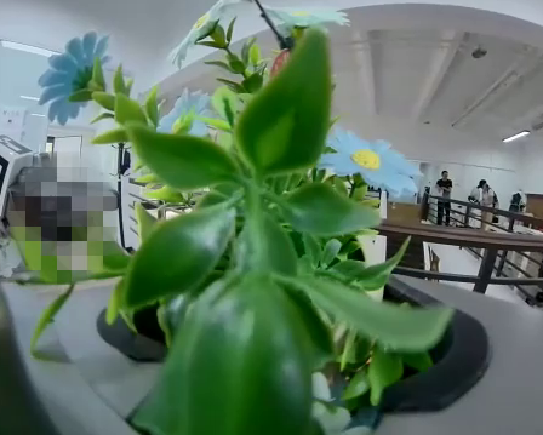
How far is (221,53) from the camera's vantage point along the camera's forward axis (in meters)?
1.086

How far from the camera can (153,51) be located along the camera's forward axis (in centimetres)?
165.1

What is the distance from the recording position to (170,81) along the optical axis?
1521 mm

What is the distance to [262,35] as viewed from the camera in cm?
86.1

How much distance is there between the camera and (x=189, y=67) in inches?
49.96

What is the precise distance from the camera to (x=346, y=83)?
345.5 centimetres

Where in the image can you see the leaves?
(259, 281)

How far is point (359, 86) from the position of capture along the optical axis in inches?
137.03
